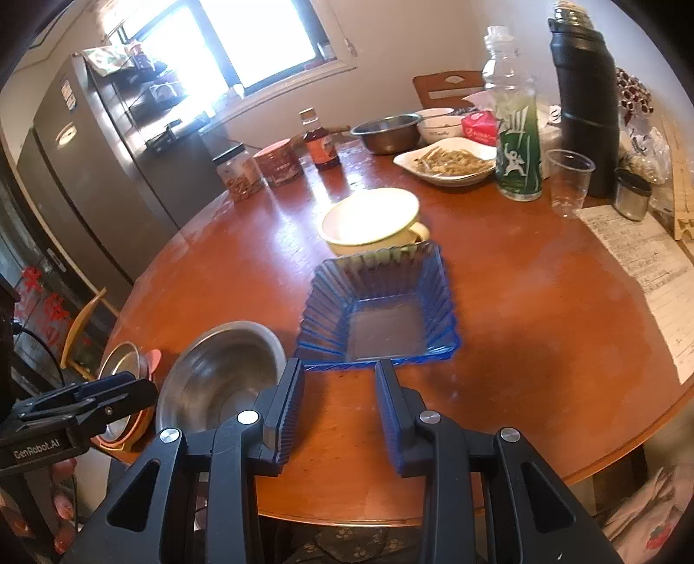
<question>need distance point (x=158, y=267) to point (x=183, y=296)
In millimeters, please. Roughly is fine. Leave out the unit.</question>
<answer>268</answer>
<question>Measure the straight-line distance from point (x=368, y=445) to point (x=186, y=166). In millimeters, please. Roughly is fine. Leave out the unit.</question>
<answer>1403</answer>
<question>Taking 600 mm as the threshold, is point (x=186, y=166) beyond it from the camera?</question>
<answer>Yes</answer>
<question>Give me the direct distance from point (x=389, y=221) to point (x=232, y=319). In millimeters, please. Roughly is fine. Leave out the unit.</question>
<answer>219</answer>
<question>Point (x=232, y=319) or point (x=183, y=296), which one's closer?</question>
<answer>point (x=232, y=319)</answer>
